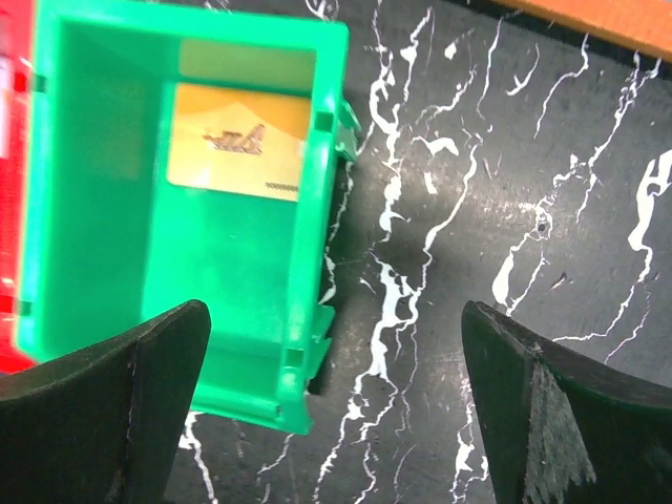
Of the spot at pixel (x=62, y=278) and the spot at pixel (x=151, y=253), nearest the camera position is the spot at pixel (x=62, y=278).
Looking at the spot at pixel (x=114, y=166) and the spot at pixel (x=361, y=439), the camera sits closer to the spot at pixel (x=114, y=166).
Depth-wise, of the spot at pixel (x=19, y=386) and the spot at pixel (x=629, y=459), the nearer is the spot at pixel (x=629, y=459).
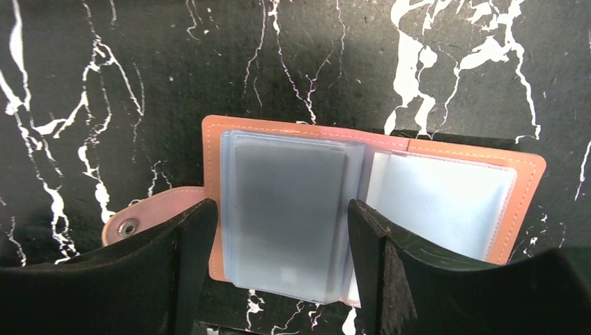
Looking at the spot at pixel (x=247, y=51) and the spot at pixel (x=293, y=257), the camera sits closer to the spot at pixel (x=247, y=51).
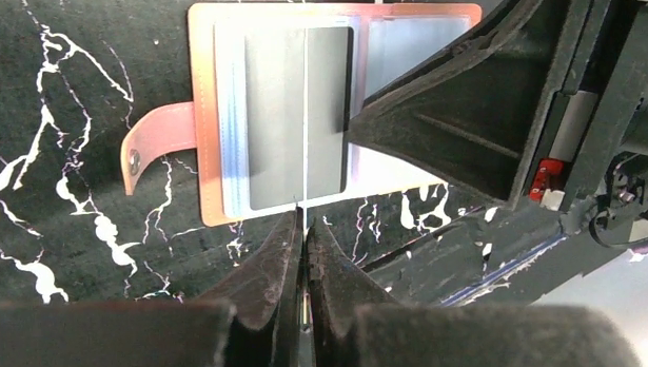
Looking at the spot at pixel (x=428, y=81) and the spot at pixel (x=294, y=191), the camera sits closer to the spot at pixel (x=428, y=81).
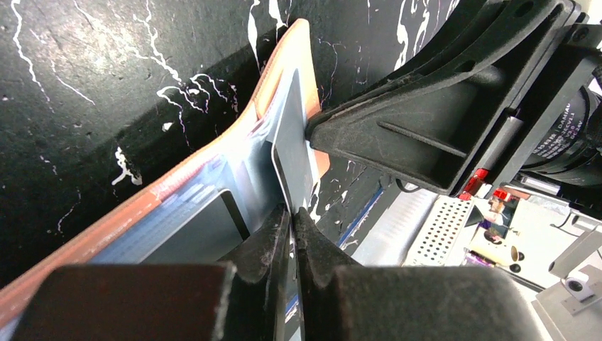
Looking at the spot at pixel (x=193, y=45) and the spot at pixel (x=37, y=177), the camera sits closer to the spot at pixel (x=37, y=177).
